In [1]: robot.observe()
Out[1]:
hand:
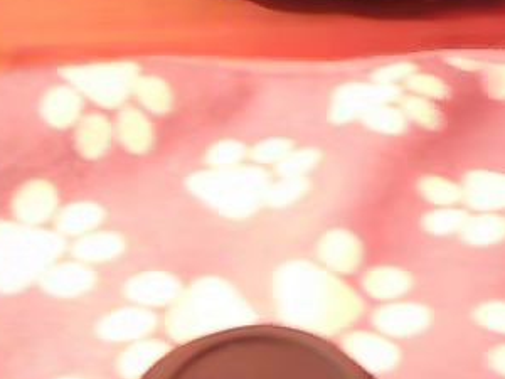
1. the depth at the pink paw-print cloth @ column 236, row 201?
0.182 meters
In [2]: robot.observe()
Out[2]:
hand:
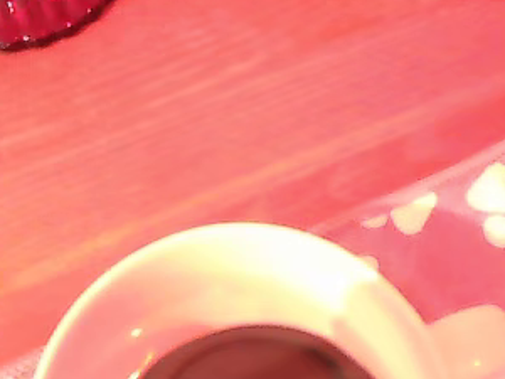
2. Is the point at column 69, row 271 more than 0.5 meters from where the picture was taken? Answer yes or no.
no
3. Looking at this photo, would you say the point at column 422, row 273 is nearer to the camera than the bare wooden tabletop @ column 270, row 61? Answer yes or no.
yes
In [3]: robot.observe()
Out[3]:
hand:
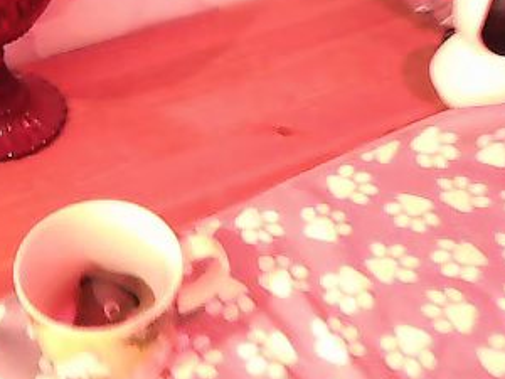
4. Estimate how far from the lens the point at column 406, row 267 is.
0.476 meters
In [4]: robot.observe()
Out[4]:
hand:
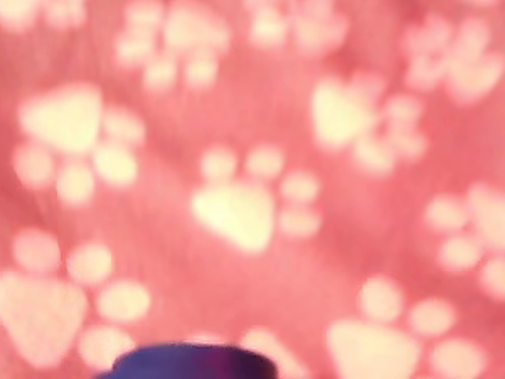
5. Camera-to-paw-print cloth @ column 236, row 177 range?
0.176 meters
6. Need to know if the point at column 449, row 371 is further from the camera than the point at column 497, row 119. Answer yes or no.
no
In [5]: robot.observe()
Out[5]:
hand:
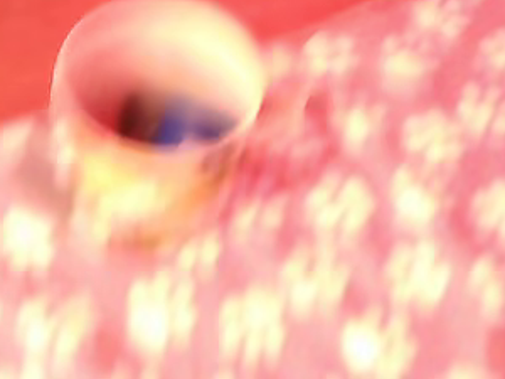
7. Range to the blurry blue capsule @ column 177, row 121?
0.358 meters
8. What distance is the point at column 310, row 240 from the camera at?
0.357 meters
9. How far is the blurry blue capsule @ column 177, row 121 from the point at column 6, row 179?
0.084 meters
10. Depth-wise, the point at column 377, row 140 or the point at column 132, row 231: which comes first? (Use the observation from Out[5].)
the point at column 132, row 231
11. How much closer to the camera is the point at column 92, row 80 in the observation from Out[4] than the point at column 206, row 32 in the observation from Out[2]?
0.100 meters
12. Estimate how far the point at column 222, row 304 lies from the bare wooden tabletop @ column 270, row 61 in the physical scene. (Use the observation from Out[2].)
0.132 meters
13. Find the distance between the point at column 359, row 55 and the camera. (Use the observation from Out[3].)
0.623 meters
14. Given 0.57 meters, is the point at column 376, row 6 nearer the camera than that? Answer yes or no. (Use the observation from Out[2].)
yes
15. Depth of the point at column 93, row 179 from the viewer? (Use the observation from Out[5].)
0.309 meters
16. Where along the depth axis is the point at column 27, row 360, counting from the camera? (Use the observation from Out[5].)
0.307 meters
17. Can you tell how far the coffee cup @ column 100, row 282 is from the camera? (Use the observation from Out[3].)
0.423 meters
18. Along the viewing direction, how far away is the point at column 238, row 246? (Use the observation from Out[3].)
0.476 meters
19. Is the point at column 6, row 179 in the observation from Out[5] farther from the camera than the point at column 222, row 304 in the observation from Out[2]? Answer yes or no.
yes
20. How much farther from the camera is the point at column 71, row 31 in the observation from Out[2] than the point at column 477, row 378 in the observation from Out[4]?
0.125 meters
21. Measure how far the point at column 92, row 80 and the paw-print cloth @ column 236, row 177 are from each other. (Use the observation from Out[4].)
0.043 meters
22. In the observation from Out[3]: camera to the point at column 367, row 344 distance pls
0.436 meters
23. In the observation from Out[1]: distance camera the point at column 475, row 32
0.251 meters
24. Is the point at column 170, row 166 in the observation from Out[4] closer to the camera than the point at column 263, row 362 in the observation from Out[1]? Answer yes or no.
no
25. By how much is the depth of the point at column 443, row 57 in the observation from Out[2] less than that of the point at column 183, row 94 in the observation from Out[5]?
0.071 meters
